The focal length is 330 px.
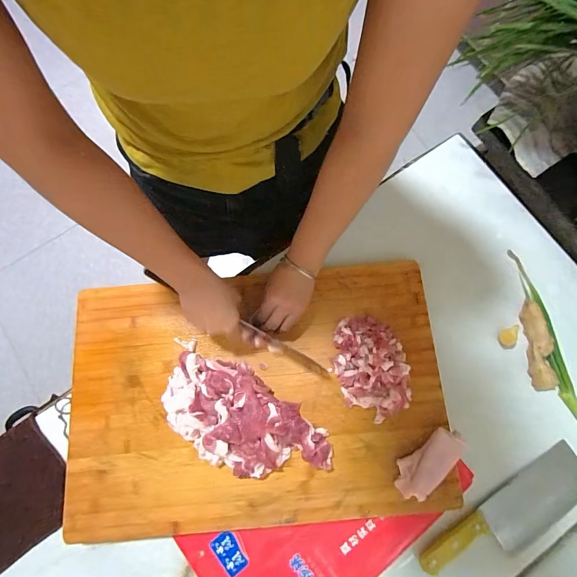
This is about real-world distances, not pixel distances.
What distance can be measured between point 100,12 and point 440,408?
22.47 inches

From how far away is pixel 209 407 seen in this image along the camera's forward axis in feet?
1.608

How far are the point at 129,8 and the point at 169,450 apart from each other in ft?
1.686

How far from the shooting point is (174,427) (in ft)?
1.618

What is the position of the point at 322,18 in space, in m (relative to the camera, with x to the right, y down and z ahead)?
(0.022, -0.172, 0.213)

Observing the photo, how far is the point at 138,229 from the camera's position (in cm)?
37.6

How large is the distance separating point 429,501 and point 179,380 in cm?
39.9

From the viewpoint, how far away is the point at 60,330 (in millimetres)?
1284

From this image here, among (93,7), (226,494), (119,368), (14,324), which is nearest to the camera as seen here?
(93,7)

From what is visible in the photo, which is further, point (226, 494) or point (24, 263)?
point (24, 263)

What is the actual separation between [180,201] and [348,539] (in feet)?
1.842

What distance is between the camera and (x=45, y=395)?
1.235 m

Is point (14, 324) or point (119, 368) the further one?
point (14, 324)

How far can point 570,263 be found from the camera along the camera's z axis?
22.72 inches

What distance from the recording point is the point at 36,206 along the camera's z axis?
1.250m

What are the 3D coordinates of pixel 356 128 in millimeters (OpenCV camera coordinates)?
(67, -156, 326)

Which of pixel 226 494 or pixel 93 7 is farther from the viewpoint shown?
pixel 226 494

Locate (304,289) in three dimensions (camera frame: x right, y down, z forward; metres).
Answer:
(0.023, 0.002, 0.493)

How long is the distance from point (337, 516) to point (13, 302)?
1.413 m

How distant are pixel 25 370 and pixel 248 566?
1.221 m

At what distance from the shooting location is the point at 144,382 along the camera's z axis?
0.525 m

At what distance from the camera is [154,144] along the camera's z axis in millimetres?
398

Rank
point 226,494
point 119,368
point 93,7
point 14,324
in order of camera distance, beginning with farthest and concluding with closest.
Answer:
1. point 14,324
2. point 119,368
3. point 226,494
4. point 93,7
